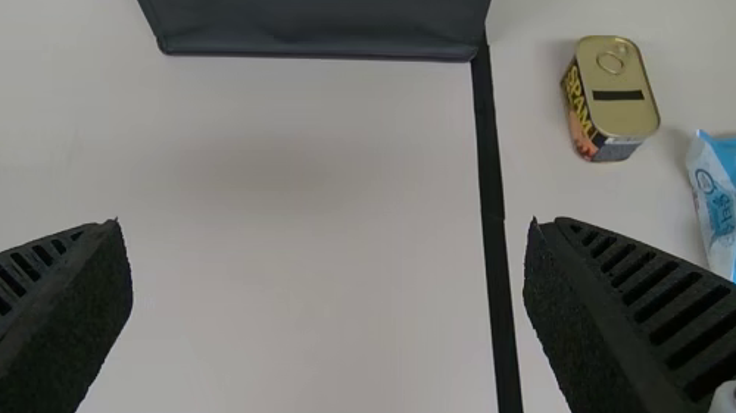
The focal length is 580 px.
[INFO] longest extent of the small tin: 11.0 centimeters
